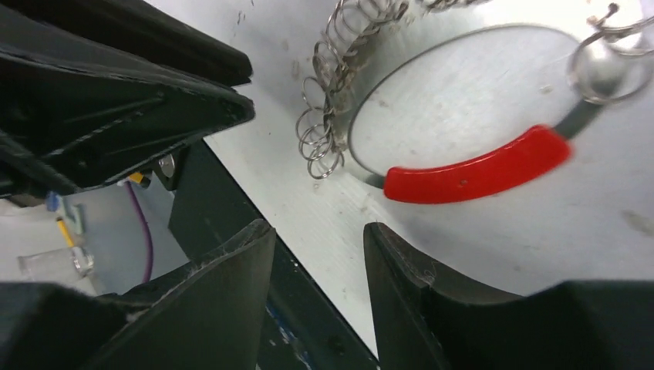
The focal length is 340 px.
<question>What is the range offset of the surface at (98, 276) behind the surface at (293, 196)?
a: 42 centimeters
b: 25 centimeters
c: 15 centimeters
d: 69 centimeters</question>
<answer>a</answer>
<question>Depth to the surface at (388, 193), please.
a: 51 centimeters
b: 87 centimeters
c: 18 centimeters
d: 30 centimeters</question>
<answer>c</answer>
<question>How far does the camera sit from the surface at (189, 245)?
a: 35 centimeters
b: 23 centimeters</question>
<answer>a</answer>
<question>How far from the camera would you say the surface at (348, 316) is?
a: 38 centimeters
b: 22 centimeters</question>
<answer>b</answer>
